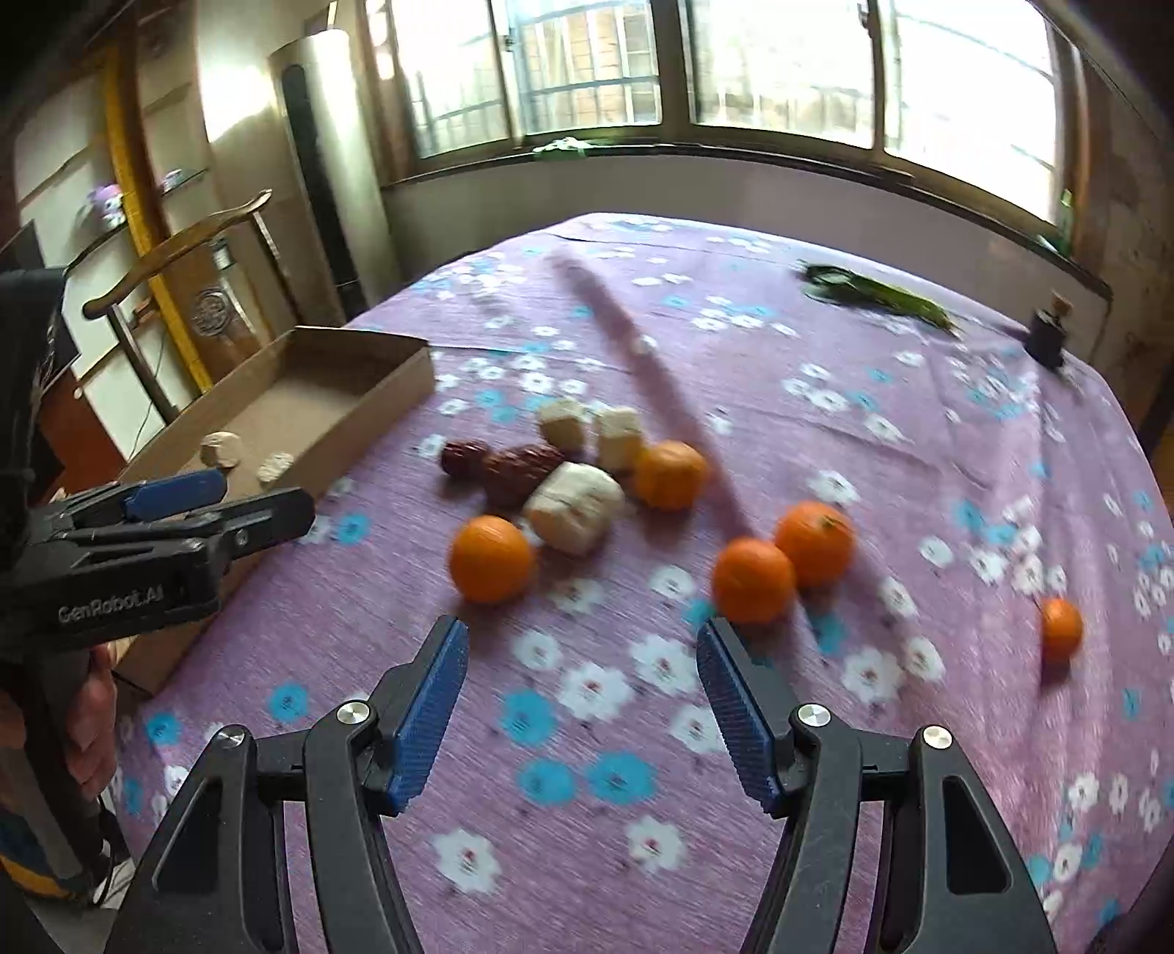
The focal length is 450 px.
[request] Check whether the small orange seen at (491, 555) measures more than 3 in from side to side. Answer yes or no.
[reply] No
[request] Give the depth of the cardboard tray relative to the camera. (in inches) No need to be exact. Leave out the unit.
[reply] 13
